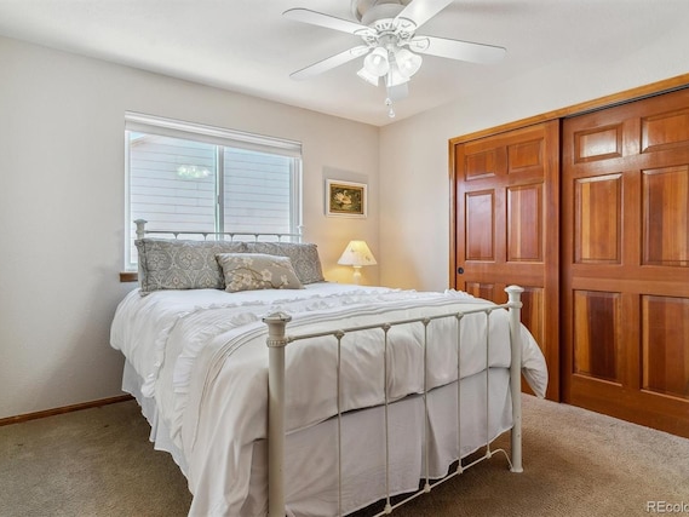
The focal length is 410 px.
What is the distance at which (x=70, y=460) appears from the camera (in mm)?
2040

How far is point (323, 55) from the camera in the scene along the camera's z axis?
2740mm

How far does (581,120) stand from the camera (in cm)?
282

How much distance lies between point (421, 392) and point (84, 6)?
258cm

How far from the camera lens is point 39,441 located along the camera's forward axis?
88.4 inches

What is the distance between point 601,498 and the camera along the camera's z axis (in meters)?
1.75

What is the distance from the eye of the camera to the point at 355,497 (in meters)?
1.41

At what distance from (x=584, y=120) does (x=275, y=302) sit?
2423 millimetres

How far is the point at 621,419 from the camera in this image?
8.56 feet

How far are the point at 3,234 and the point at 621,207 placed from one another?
3849mm

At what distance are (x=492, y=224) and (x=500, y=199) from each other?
0.21 meters

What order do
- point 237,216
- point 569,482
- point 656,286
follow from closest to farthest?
point 569,482, point 656,286, point 237,216

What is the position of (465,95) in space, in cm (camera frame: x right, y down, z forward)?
(102, -138, 345)

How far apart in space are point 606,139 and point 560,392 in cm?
175

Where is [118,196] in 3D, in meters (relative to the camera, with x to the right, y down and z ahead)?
(-1.61, -0.44, 2.87)

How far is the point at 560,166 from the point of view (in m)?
2.90

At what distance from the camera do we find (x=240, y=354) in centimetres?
123

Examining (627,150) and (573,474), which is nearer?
(573,474)

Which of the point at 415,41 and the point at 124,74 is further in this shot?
the point at 124,74

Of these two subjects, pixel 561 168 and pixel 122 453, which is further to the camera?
pixel 561 168

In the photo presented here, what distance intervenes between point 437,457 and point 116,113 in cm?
295

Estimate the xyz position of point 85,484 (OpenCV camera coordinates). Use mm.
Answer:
(-1174, 1025, 1830)

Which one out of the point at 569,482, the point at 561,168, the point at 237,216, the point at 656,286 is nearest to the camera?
the point at 569,482
